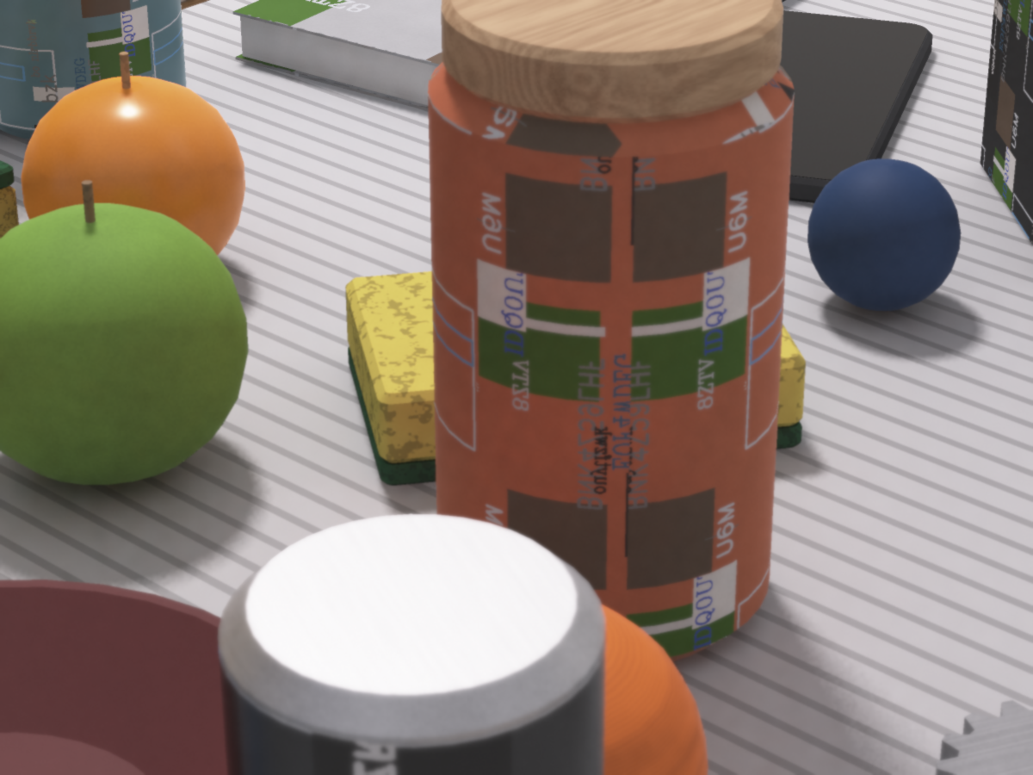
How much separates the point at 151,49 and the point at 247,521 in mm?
256

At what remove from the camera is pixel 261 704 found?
0.336 metres

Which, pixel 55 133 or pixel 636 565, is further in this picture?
pixel 55 133

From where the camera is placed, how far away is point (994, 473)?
64.8 cm

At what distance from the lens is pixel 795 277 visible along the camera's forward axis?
748 millimetres

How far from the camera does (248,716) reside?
0.340m

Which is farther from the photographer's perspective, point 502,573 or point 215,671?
point 215,671

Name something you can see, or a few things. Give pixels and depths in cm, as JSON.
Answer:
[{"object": "jar", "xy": [615, 293], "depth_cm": 52.0}]

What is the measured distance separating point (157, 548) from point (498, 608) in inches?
11.10

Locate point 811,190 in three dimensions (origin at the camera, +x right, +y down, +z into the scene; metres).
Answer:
(0.091, -0.061, 0.792)

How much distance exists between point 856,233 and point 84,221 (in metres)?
0.214

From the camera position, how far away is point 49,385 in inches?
23.83

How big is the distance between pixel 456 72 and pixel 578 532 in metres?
0.101

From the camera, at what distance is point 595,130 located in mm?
508

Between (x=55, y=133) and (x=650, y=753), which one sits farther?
(x=55, y=133)

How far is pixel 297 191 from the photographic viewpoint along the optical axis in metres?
0.805

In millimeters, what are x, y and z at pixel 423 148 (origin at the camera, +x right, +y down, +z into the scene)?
(-30, -78, 835)

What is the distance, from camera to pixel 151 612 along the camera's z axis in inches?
21.84
